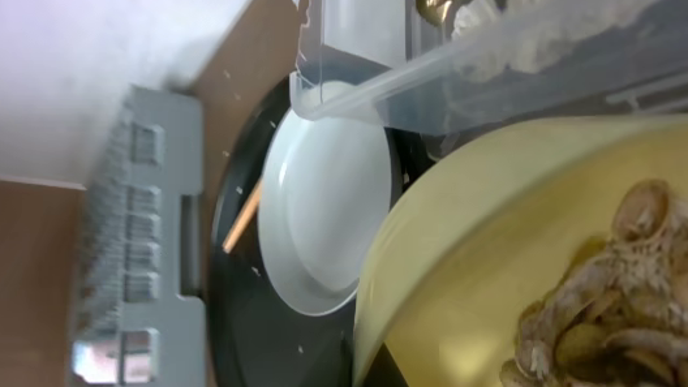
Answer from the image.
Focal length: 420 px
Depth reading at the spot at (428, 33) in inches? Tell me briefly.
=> Depth: 10.2in.
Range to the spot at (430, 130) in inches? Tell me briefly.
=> Depth: 9.7in.
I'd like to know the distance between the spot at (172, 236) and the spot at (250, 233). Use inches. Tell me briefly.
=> About 6.5in.
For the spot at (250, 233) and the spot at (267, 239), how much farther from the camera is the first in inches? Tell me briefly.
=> by 2.7in
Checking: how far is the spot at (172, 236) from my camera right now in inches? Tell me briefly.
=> The depth is 22.7in.
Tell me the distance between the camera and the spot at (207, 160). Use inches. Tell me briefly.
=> Roughly 24.7in from the viewpoint.
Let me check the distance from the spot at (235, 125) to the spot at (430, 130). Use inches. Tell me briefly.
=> Close to 14.7in.
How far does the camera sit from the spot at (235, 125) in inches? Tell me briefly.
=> 22.1in, roughly.
